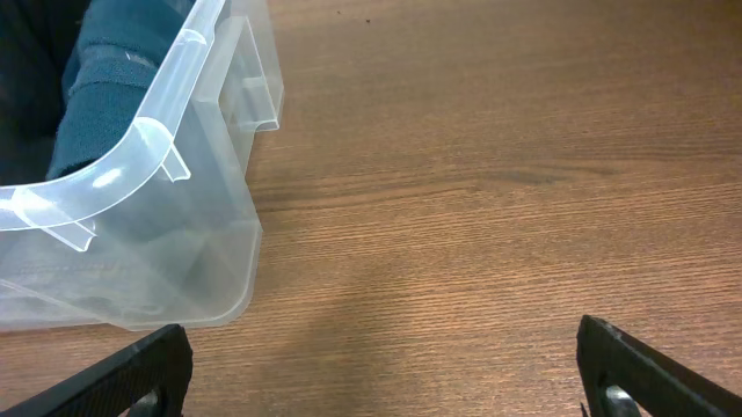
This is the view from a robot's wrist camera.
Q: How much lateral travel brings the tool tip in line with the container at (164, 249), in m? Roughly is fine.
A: left: 0.09 metres
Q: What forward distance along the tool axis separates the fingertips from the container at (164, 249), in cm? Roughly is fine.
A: 7 centimetres
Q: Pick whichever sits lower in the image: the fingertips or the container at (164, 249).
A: the fingertips
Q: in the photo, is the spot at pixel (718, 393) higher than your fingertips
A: no
